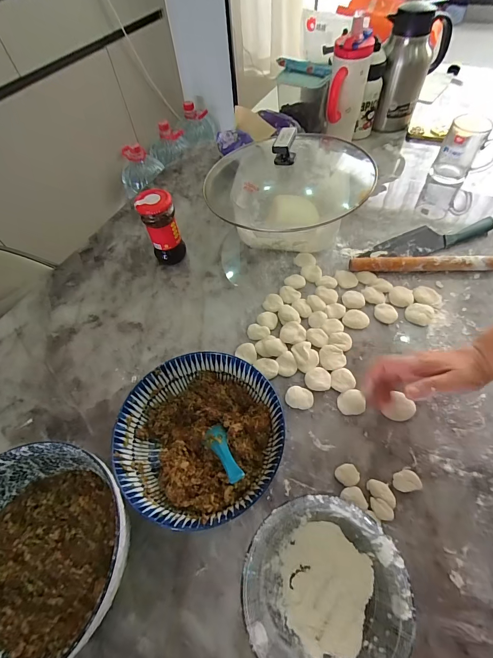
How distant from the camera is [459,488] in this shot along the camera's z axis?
403 millimetres

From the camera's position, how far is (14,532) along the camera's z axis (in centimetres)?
36.0

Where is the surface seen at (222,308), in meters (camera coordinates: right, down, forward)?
(-0.045, -0.039, 0.591)

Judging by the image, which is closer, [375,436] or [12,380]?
[375,436]

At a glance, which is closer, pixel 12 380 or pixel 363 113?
pixel 12 380

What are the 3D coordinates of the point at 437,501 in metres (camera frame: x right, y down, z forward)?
(0.242, 0.218, 0.397)

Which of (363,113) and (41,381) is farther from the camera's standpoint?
(363,113)

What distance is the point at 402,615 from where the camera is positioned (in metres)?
0.289

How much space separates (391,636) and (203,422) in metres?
0.285

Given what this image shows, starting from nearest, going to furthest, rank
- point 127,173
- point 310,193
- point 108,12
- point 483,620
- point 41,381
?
point 483,620 → point 41,381 → point 310,193 → point 108,12 → point 127,173

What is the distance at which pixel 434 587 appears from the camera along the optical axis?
35.1cm

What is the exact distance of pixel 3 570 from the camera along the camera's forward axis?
1.125ft

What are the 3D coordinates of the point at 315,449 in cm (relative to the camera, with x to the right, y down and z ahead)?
(9.6, 17.0, 44.0)

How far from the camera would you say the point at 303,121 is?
918 mm

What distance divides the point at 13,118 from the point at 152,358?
1.720 meters

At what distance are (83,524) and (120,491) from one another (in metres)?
0.080

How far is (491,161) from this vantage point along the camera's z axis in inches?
28.76

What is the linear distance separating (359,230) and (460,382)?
1.404ft

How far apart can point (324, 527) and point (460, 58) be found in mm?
2207

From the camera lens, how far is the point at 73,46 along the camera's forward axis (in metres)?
1.282

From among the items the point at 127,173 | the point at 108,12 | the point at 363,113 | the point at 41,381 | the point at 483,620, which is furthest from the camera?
the point at 127,173

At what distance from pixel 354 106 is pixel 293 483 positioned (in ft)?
2.988

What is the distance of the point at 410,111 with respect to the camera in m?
0.919
